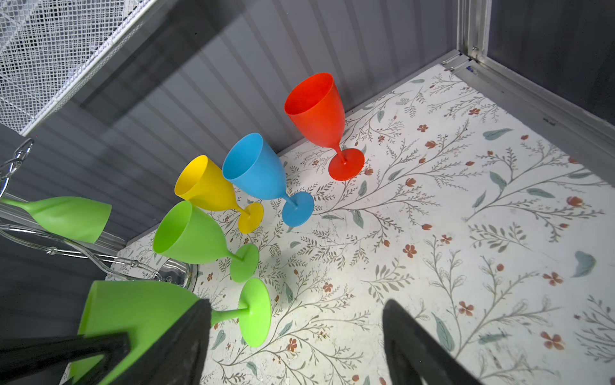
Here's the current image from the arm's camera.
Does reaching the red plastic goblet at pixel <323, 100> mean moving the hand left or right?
right

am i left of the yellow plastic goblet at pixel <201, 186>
No

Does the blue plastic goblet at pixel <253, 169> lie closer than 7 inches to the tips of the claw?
No

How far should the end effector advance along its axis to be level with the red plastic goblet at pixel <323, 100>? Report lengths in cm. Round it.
25

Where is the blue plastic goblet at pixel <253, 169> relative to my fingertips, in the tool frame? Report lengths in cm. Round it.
left 6, down 3, forward 22

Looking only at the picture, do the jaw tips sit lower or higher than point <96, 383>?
Higher

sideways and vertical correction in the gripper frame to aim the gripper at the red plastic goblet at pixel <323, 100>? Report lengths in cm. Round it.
right 4, up 5

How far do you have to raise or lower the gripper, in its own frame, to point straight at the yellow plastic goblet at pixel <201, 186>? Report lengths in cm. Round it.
down 8

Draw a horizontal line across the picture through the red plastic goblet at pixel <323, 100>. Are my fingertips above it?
No

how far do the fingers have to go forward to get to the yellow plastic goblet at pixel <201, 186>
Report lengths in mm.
270

